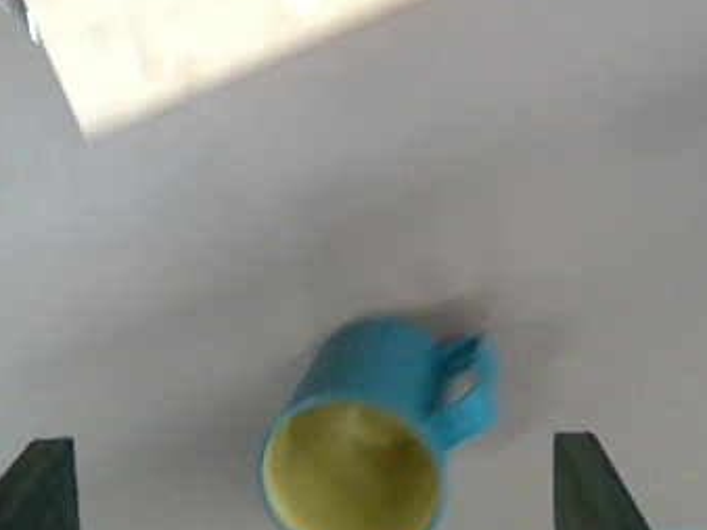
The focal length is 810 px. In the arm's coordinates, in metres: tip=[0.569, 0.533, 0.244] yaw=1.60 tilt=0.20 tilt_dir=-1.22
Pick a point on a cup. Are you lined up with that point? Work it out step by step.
Cup: at (356, 447)
Going straight down, the gripper lands at: (439, 181)
Error right in the image: about -0.039 m
Error up in the image: about -0.130 m
Image right, in the arm's axes = (cos(yaw), sin(yaw)) = (cos(1.60), sin(1.60)) = (-0.029, 1.000)
Image up, in the arm's axes = (-sin(yaw), cos(yaw)) = (-1.000, -0.029)
Move = error right * image right + error up * image up = -0.039 * (-0.029, 1.000) + (-0.130) * (-1.000, -0.029) = (0.131, -0.035) m
Target = tip + move = (0.569, 0.533) + (0.131, -0.035) = (0.700, 0.498) m
Length of the move = sqrt(0.131^2 + (-0.035)^2) = 0.136 m
Lined up (within 0.02 m)? 0.136 >= 0.02, so no
